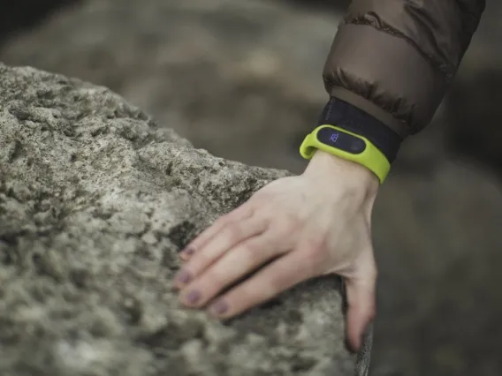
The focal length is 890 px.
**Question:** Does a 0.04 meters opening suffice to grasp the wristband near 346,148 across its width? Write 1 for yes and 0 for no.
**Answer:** 1

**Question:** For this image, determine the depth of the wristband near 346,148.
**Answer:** 0.634 meters

